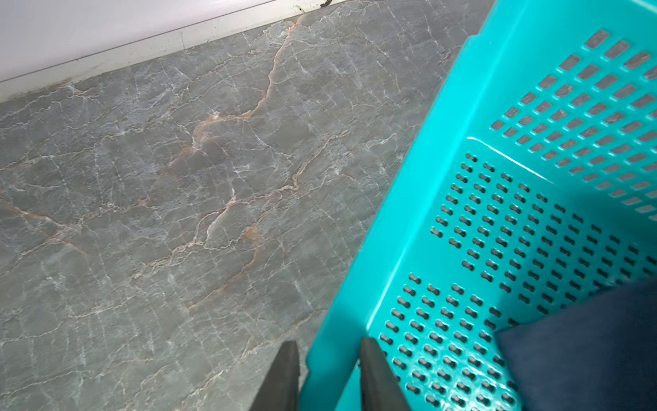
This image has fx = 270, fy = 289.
> depth of pixel <187, 237>
(Unit: cm) A rough figure will do. Leave out the unit.
20
> Depth to pixel <531, 254>, please. (Unit: cm) A rough figure will do. Leave out the unit.
19
> If you stretched a string from pixel <444, 287> straight to pixel <187, 237>, how long would it be (cm)? A rough figure will do. Leave out the unit.
19
> dist pixel <423, 335> to pixel <531, 254> (cm)? A rough figure will do. Leave out the unit.
9
